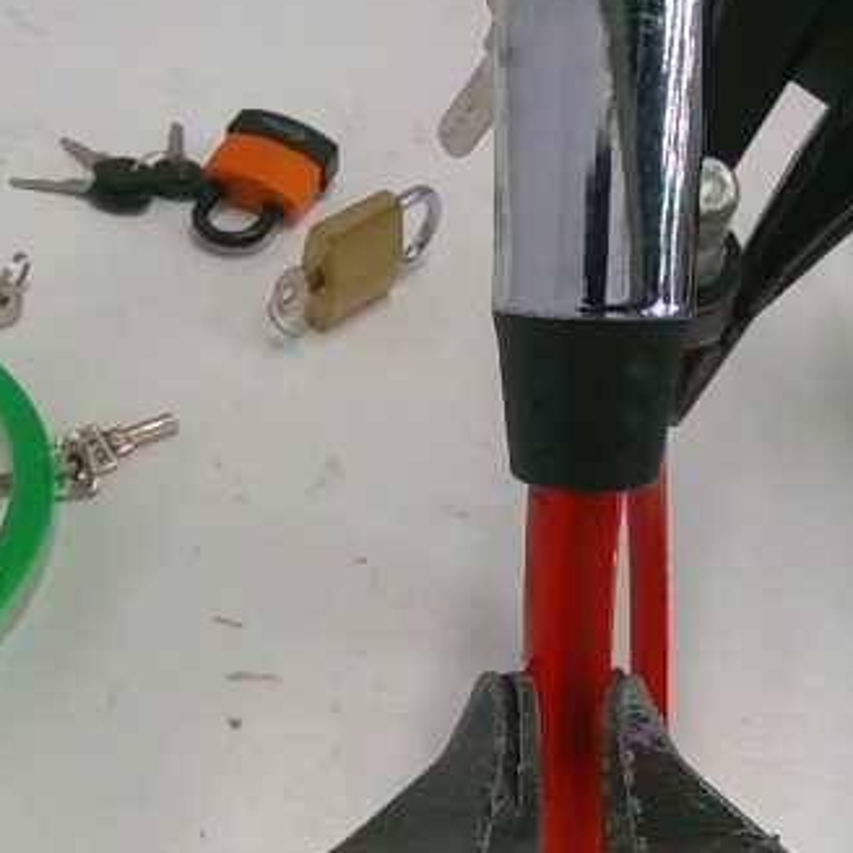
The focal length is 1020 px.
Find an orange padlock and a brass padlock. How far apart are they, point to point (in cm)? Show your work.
Orange padlock: pixel (271, 165), depth ≈ 42.5 cm
Brass padlock: pixel (357, 253), depth ≈ 39.0 cm
Gap in the image plane ≈ 6.6 cm
Depth gap = 42.5 − 39.0 = 3.5 cm
Total distance = √(gap in the image plane² + depth gap²) = √(6.6² + 3.5²) = 7.5 cm
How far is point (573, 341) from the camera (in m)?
0.115
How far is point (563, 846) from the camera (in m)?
0.141
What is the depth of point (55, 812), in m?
0.281
